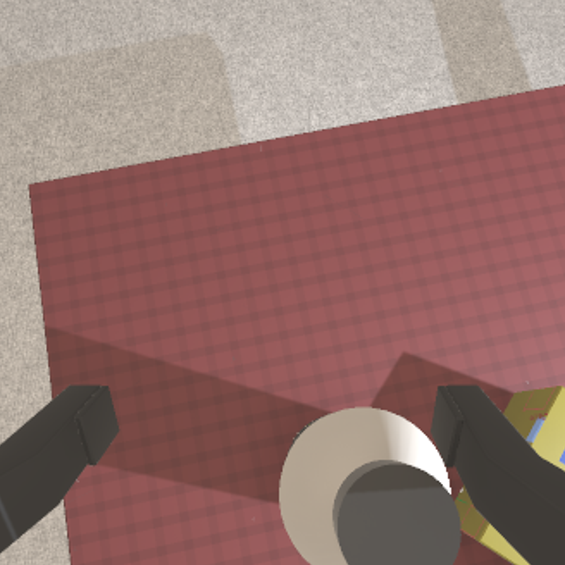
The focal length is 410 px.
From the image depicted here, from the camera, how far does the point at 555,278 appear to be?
0.924 feet

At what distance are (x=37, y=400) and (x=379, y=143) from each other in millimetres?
1222

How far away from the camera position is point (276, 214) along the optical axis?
0.305m

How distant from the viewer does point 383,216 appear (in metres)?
0.302

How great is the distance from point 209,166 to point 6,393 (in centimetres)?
119.6

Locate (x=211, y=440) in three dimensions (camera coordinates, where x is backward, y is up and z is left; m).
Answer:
(-0.252, -0.102, 0.046)

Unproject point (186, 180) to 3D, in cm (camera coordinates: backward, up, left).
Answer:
(-31.7, 7.1, 6.8)

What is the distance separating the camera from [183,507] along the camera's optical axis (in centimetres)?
23.9

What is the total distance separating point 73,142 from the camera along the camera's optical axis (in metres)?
1.443

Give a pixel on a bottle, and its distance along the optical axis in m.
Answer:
(376,509), 0.090 m

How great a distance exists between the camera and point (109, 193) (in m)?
0.315

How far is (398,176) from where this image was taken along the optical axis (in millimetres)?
312

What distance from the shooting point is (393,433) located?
0.424 feet
